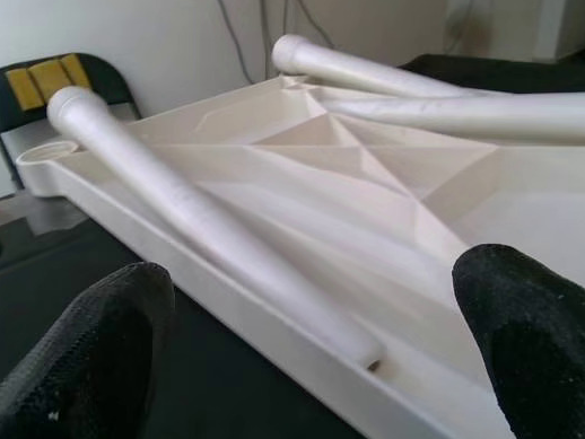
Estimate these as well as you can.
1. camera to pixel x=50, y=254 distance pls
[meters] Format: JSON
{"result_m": 0.336}
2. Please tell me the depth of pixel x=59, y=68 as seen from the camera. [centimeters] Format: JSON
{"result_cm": 118.6}
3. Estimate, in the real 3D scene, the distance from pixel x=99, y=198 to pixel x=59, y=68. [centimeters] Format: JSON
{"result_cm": 106.1}
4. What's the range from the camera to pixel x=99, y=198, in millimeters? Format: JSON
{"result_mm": 318}
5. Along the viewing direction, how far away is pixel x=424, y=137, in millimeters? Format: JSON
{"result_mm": 325}
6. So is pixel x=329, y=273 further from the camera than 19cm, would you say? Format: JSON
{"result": true}
